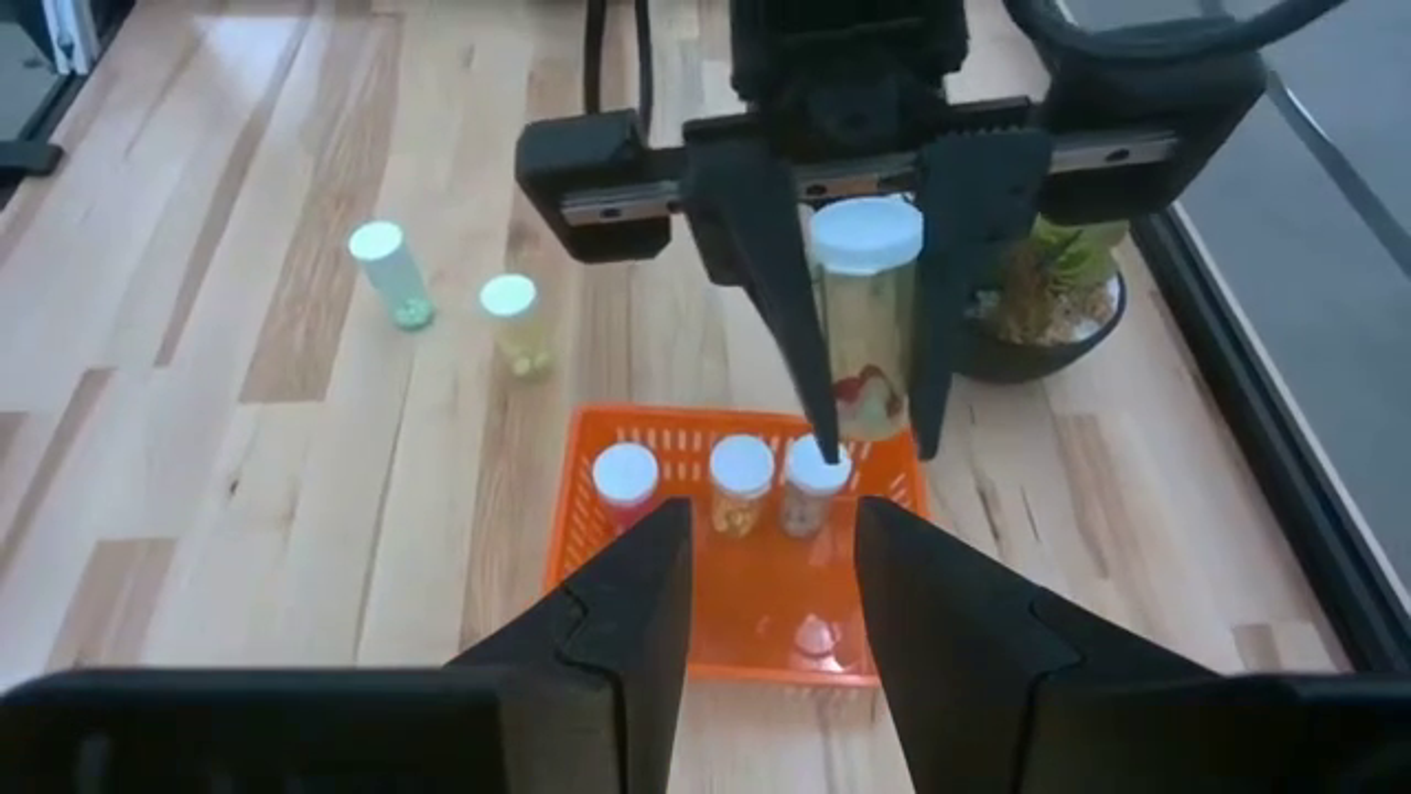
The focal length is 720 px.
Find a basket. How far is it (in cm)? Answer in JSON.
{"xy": [777, 605], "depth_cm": 32.7}
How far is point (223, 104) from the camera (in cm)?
50.8
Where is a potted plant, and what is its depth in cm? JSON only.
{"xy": [1041, 316], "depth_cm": 33.2}
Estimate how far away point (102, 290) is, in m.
0.416
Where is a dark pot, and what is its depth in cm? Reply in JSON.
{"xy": [997, 362], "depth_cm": 36.3}
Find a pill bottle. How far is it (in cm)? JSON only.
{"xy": [741, 455], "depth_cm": 29.8}
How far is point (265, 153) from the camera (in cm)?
48.3
